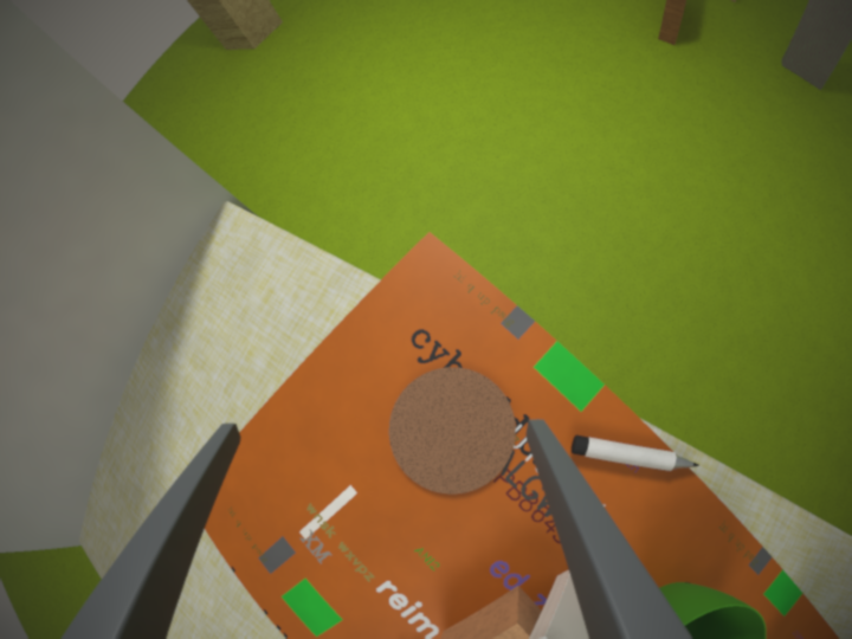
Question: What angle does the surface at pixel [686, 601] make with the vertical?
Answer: about 7 degrees

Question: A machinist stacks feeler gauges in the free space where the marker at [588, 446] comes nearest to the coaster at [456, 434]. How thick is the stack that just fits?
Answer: about 4 centimeters

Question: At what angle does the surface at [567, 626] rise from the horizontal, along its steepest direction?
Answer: about 67 degrees

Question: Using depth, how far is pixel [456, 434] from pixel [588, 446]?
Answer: about 9 centimeters

